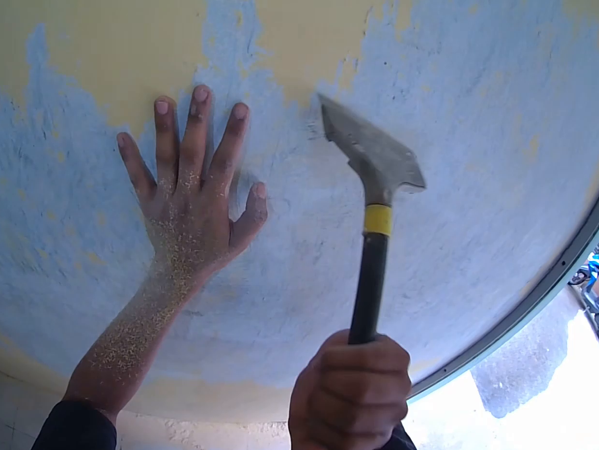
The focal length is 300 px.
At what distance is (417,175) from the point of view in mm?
231

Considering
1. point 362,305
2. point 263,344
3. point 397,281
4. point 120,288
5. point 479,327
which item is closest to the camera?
point 362,305

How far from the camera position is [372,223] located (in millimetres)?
202

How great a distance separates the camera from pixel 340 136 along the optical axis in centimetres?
20.3

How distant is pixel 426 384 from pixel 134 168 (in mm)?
1359

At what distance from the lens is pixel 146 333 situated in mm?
262

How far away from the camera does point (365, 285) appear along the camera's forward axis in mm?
193

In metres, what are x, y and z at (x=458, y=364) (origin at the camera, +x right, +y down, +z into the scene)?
(0.663, 0.566, 0.978)

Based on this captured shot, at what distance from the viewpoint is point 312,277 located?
0.378 m

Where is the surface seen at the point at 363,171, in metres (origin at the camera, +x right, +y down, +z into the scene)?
(0.047, -0.037, 0.209)

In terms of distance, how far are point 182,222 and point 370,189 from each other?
156 mm

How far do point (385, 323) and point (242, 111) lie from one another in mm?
467

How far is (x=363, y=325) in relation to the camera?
18.5 cm

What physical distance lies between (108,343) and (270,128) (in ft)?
0.918

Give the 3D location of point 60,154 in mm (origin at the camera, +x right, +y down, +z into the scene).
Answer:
(-214, -61, 199)

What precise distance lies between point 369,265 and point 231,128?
14.0 cm

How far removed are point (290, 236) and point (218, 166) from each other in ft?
0.415

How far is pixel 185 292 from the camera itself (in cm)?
26.6

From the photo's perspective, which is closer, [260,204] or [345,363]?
[345,363]

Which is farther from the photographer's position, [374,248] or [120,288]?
[120,288]

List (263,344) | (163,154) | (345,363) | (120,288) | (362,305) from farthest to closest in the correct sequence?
(263,344) → (120,288) → (163,154) → (362,305) → (345,363)

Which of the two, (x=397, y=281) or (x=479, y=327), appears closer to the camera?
(x=397, y=281)

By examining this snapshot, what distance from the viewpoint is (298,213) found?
0.980ft
